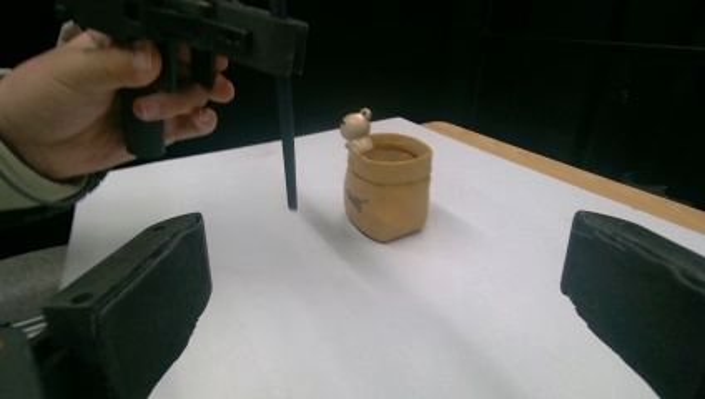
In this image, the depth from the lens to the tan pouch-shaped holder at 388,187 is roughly 29.5cm.
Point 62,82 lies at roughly 20.0cm from the camera.
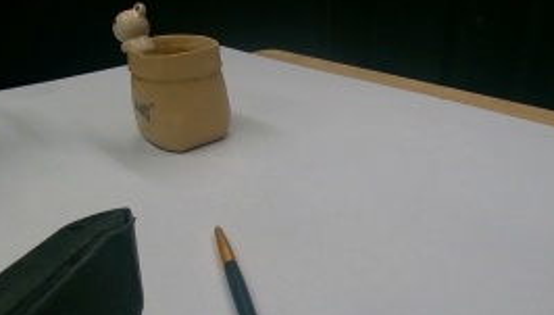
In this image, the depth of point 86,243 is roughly 7.5cm.
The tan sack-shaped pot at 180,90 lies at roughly 35.2cm from the camera.
